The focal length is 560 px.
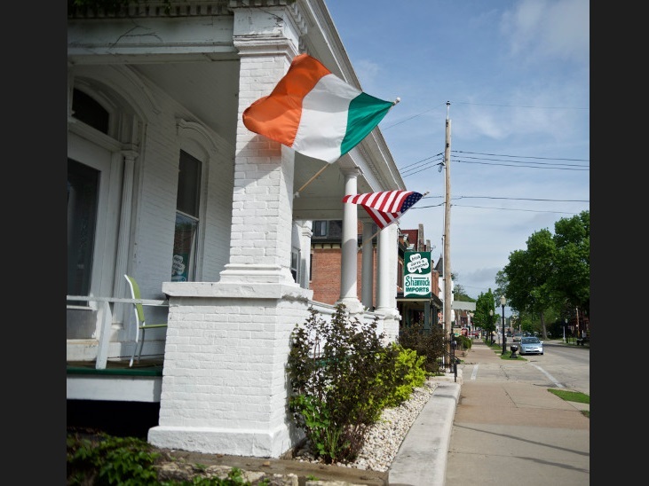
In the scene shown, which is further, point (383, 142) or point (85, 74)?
point (383, 142)

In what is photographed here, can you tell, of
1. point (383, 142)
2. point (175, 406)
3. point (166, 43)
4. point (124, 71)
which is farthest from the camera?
point (383, 142)

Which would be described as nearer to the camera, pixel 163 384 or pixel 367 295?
pixel 163 384

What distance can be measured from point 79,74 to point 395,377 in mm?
6058

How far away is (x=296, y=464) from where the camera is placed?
17.1 ft

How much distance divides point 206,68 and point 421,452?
589cm

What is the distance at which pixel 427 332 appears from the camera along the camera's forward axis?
1954 cm

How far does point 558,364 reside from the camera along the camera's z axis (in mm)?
27121

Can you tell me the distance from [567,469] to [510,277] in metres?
67.0

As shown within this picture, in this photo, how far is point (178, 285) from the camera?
576 centimetres

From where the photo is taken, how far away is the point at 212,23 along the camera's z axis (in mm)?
6568

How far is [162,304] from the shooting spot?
6.01 metres

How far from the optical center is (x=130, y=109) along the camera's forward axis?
27.9 feet

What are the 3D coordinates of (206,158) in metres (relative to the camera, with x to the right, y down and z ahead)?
(-2.27, -1.63, 10.88)

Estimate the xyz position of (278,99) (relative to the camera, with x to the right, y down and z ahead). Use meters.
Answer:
(-0.50, -1.54, 6.06)

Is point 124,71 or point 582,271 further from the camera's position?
point 582,271

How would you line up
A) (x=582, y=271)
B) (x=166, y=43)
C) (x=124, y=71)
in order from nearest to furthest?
(x=166, y=43) → (x=124, y=71) → (x=582, y=271)

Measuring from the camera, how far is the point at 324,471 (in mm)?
5048

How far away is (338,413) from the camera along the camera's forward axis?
586 cm

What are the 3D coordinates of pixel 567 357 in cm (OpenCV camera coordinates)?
(1475, 697, 3375)

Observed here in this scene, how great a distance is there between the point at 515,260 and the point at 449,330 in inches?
2064

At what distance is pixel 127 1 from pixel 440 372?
13226mm

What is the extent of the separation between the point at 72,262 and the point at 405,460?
515 cm
